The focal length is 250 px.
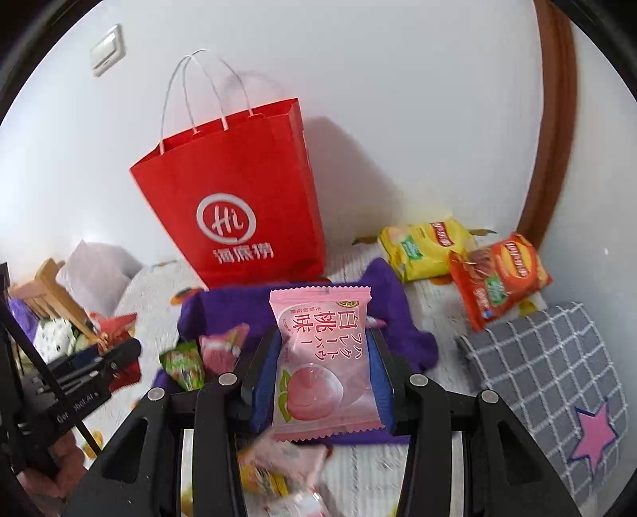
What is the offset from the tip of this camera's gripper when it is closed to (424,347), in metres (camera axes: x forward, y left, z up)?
(0.123, -0.113, -0.051)

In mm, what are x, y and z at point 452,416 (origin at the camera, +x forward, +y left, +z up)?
(60, -41, -47)

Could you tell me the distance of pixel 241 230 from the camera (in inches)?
12.47

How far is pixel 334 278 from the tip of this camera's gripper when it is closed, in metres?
0.28

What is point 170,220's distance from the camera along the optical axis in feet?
0.97

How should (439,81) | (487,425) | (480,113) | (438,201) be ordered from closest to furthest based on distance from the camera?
(487,425) < (439,81) < (480,113) < (438,201)

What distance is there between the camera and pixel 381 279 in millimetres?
340

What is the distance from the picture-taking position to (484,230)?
17.82 inches

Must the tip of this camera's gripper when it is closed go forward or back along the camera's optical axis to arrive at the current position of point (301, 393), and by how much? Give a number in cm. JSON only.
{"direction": "back", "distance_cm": 3.3}

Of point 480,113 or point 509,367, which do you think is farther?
point 480,113

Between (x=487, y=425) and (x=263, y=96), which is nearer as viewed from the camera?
(x=487, y=425)

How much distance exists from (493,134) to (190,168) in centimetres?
48.3

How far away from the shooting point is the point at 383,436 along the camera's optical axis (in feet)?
0.66

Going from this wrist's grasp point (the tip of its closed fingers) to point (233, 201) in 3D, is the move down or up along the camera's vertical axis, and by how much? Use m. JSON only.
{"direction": "up", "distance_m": 0.122}

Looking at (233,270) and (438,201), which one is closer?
(233,270)

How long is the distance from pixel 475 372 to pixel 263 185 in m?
0.33

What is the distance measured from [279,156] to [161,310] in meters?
0.38

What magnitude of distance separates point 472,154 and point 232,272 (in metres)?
0.47

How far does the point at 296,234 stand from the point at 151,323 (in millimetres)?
340

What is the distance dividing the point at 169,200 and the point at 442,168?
1.439 feet

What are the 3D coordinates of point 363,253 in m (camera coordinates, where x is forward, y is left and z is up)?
(0.446, -0.074, 0.033)

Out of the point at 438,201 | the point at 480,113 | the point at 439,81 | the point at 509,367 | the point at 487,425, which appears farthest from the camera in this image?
the point at 438,201

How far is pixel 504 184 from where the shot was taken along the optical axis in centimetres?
37.9

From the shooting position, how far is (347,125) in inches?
12.89

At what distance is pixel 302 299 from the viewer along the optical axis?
0.12 metres

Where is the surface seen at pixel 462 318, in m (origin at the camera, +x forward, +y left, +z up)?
(0.311, -0.202, -0.070)

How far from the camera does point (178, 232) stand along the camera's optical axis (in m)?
0.32
